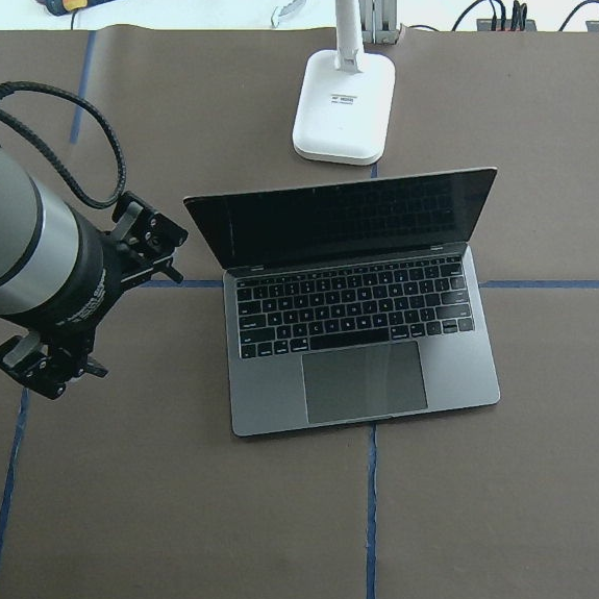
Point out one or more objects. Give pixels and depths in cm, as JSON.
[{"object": "grey laptop", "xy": [290, 259], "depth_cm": 89.5}, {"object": "white desk lamp", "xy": [343, 111], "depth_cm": 96.5}]
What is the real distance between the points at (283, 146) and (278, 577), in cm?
55.6
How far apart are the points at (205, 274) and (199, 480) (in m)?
0.259
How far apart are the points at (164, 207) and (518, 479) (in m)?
0.557
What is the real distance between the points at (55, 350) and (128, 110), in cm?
58.4
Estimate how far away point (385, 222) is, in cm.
90.0
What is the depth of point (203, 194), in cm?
92.1
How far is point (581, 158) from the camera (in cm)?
97.2
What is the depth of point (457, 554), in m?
0.785
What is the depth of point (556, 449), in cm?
82.5
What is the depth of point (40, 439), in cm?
82.3
